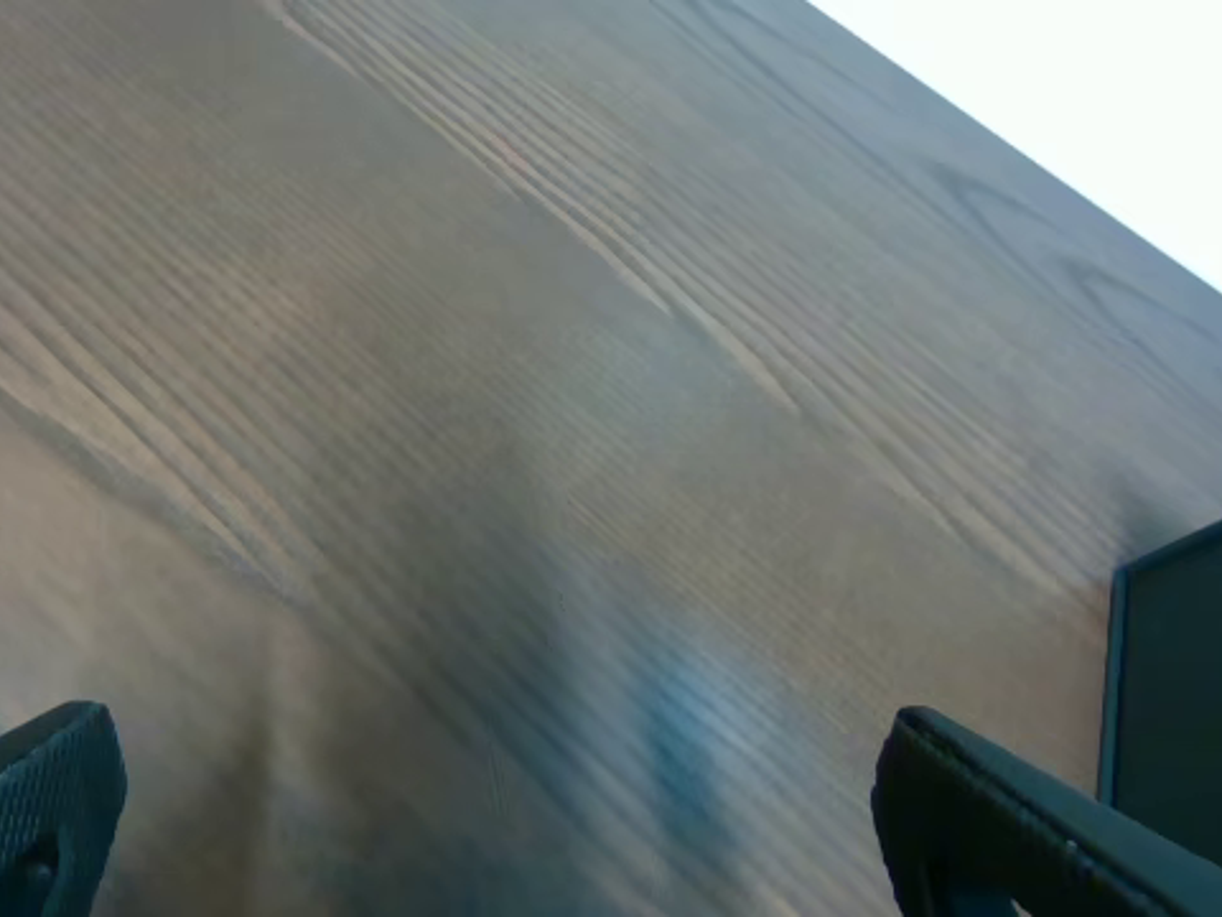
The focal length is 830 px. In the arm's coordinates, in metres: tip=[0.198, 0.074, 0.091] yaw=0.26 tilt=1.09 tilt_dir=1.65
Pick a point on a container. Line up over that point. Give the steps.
Container: at (1210, 689)
Spot straight below the gripper: (326, 879)
Offset right in the picture ≈ 0.261 m
Offset up in the picture ≈ 0.061 m
Picture right, in the arm's axes = (cos(yaw), sin(yaw)) = (cos(0.26), sin(0.26)) = (0.966, 0.257)
Picture up, in the arm's axes = (-sin(yaw), cos(yaw)) = (-0.257, 0.966)
Move = offset right × picture right + offset up × picture up = 0.261 × (0.966, 0.257) + 0.061 × (-0.257, 0.966) = (0.236, 0.126) m
New position = tip + move = (0.198, 0.074) + (0.236, 0.126) = (0.434, 0.200) m
Length of the move = √(0.236² + 0.126²) = 0.268 m
Lined up before the move (within 0.02 m)? 0.268 ≥ 0.02, so no
